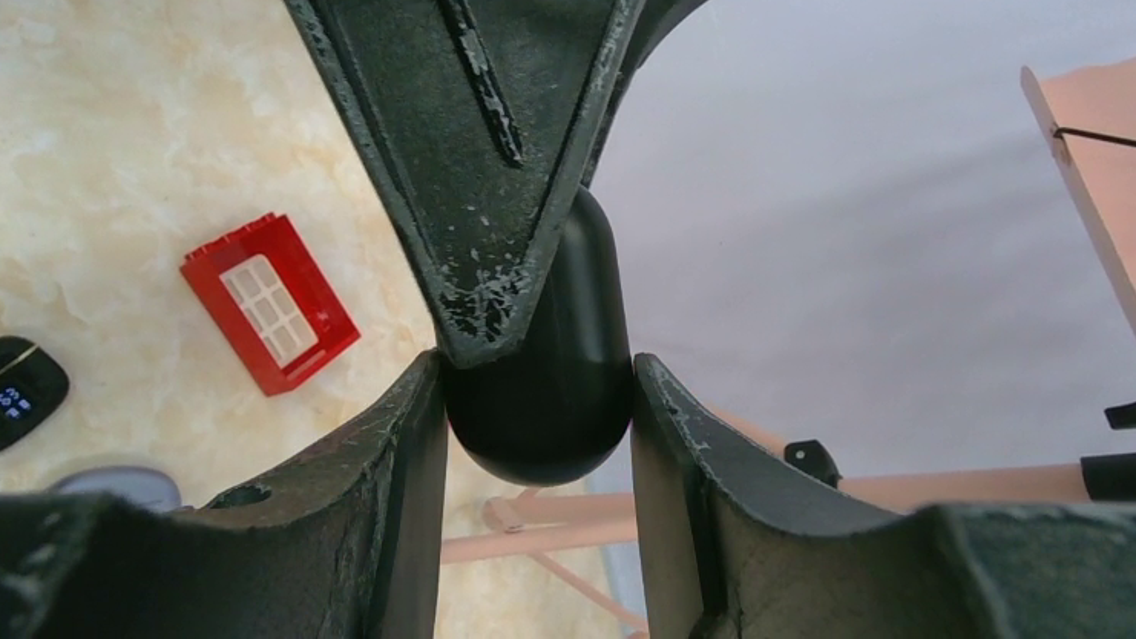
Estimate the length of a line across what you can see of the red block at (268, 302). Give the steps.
Actual size ≈ 7.1 cm
Edges: (222, 333), (318, 270)
Size in the image = √((318 - 222)² + (333 - 270)²) = 115 px
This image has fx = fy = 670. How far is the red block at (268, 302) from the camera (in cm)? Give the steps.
Distance = focal length · actual size / size in the image = 670 · 7.1 / 115 = 41.4 cm
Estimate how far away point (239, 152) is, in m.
0.45
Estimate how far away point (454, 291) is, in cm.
10.9
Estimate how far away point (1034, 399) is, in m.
0.49
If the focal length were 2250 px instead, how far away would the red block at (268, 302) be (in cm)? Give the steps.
Distance = focal length · actual size / size in the image = 2250 · 7.1 / 115 = 138.9 cm
